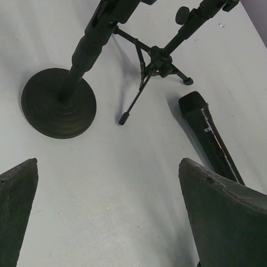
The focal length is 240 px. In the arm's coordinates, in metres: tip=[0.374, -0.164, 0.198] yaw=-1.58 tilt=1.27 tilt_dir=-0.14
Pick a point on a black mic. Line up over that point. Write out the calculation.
Black mic: pixel (209, 136)
Going straight down, the gripper lands at: (53, 197)
Offset right in the picture ~ 0.257 m
Offset up in the picture ~ 0.110 m
Picture right, in the arm's axes = (cos(yaw), sin(yaw)) = (cos(-1.58), sin(-1.58)) = (-0.009, -1.000)
Picture up, in the arm's axes = (-sin(yaw), cos(yaw)) = (1.000, -0.009)
Move = offset right * picture right + offset up * picture up = 0.257 * (-0.009, -1.000) + 0.110 * (1.000, -0.009) = (0.108, -0.258) m
Target = tip + move = (0.374, -0.164) + (0.108, -0.258) = (0.482, -0.422) m
Length of the move = sqrt(0.108**2 + (-0.258)**2) = 0.280 m
Lined up already (within 0.02 m)? 0.280 >= 0.02, so no
